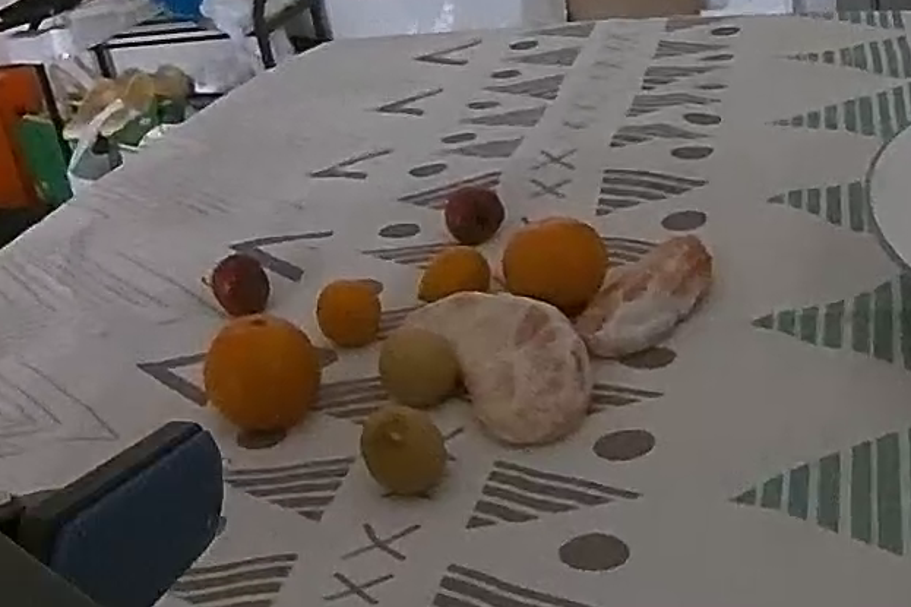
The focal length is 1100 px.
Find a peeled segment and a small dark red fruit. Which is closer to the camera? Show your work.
Peeled segment: pixel (519, 351), depth ≈ 35.8 cm
Small dark red fruit: pixel (236, 285), depth ≈ 42.8 cm
Comparison: 35.8 < 42.8
Closer: peeled segment
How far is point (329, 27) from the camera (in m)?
2.168
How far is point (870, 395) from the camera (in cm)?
32.9
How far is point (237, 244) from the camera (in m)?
0.481
